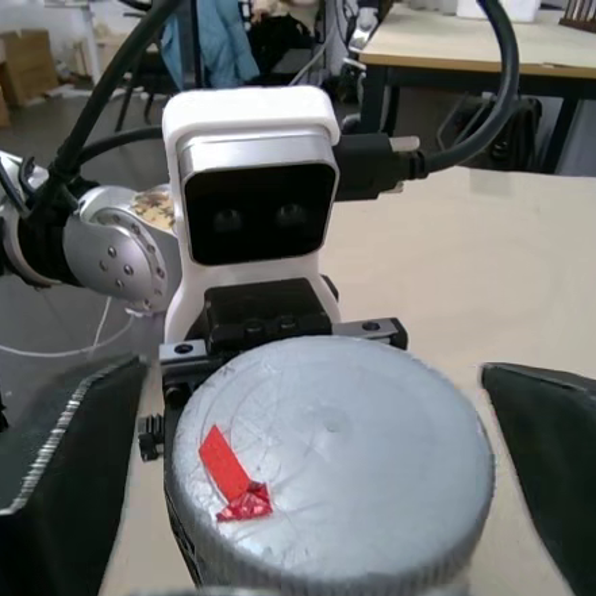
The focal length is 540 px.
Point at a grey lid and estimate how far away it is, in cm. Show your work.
Position in the image: (369, 452)
Edges: (180, 421), (482, 522)
Span in the image = sqrt((482 - 180)^2 + (522 - 421)^2) = 318 px
Physical span: about 4.9 cm
Distance from the camera = focal length * physical span / span in the image = 540 * 4.9 / 318 = 8.3 cm
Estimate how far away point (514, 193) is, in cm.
56.4
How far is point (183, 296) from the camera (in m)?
0.17
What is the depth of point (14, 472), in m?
0.06
